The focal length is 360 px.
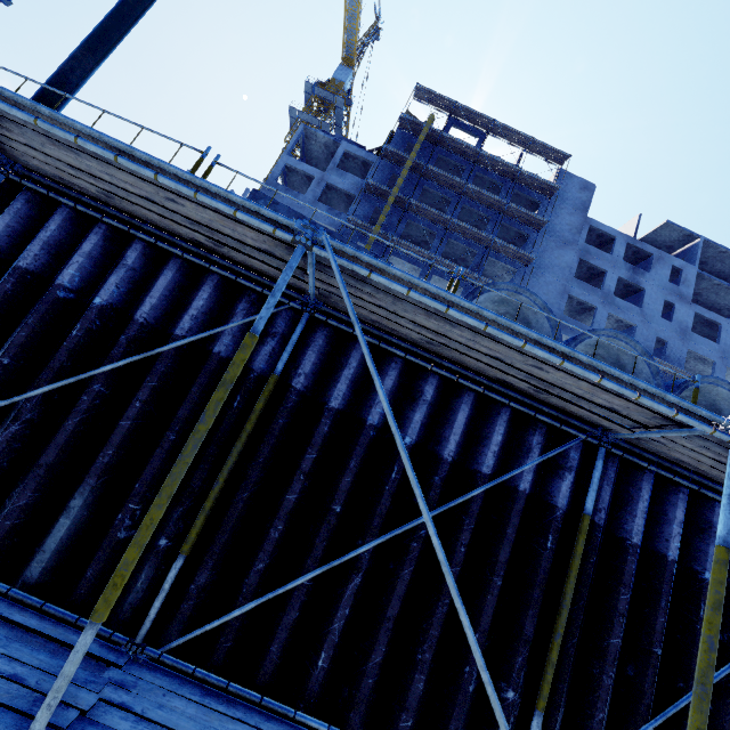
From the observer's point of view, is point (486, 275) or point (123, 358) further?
point (486, 275)

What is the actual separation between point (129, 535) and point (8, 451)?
1.56m

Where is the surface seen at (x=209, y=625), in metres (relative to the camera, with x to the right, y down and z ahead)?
(-1.54, 2.58, 3.62)

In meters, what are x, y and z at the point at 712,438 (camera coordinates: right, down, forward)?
(3.34, 0.71, 3.51)

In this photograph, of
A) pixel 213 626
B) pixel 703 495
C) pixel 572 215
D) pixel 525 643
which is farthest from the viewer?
pixel 572 215

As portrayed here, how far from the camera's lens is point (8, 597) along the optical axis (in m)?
3.57

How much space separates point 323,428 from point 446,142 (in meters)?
37.6

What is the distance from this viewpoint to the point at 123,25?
6191mm

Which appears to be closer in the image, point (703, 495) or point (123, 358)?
point (123, 358)

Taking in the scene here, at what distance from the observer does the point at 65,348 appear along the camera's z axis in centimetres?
411

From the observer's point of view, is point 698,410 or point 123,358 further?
point 123,358

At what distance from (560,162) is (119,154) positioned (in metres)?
42.8

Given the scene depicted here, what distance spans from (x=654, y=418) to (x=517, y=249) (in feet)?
103

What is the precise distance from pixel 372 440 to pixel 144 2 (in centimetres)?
846

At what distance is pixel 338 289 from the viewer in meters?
3.88

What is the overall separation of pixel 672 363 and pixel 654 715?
37701 millimetres

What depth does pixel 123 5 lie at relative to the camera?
6.16m

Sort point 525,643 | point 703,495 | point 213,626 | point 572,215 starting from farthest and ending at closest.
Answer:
point 572,215 > point 703,495 > point 525,643 > point 213,626

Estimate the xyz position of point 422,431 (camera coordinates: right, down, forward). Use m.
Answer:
(0.71, 0.82, 4.47)

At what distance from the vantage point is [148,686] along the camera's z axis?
3158 millimetres

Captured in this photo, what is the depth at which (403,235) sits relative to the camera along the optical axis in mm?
35938

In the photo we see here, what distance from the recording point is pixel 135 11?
20.6 ft

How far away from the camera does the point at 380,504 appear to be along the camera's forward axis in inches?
163
